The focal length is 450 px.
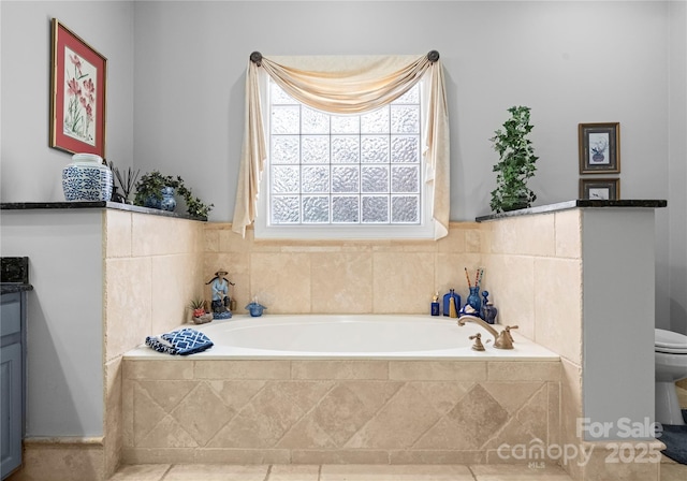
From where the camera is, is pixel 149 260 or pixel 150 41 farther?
pixel 150 41

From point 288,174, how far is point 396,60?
3.44 feet

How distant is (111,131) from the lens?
9.07 ft

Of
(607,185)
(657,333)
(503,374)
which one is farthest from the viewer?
(607,185)

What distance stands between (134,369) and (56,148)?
1.17 metres

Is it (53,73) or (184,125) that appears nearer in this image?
(53,73)

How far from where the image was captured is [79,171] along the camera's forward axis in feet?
6.24

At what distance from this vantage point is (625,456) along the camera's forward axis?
176 cm

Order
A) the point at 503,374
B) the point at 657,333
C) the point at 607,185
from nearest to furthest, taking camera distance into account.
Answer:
1. the point at 503,374
2. the point at 657,333
3. the point at 607,185

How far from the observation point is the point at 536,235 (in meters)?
2.17

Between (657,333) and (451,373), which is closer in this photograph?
(451,373)

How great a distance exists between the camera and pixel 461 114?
9.89 feet

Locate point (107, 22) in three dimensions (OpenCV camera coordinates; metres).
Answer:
(-1.43, -1.32, 2.71)

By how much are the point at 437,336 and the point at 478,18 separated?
2128mm

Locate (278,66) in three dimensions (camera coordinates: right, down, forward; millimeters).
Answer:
(-431, -1156, 2969)

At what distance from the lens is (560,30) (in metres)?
3.03

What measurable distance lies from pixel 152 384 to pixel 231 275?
116 cm

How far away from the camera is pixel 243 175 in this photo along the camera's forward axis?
9.70ft

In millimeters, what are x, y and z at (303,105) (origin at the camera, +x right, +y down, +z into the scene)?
(-279, -934, 3104)

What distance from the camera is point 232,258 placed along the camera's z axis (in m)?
3.02

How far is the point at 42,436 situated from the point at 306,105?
2.27 meters

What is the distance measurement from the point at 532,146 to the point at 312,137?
1.49 m

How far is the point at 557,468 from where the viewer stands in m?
1.89
